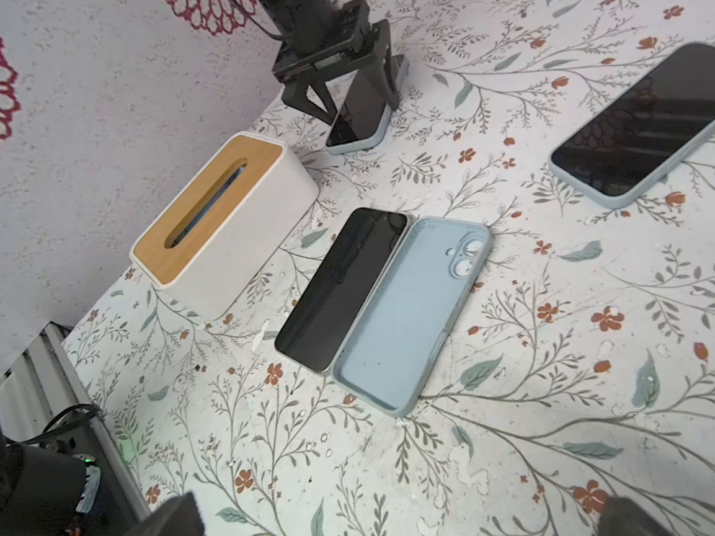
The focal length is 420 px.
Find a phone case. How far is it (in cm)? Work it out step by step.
Position in the image: (395, 339)
Edge pixels: (365, 399), (453, 220)
Span in pixels = sqrt((453 - 365)**2 + (399 - 220)**2) = 199 px
Physical span ~ 15.4 cm
Distance from the camera = focal length * physical span / span in pixels = 420 * 15.4 / 199 = 32.5 cm
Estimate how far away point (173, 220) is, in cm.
44.4
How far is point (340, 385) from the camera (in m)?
0.313
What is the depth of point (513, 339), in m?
0.276
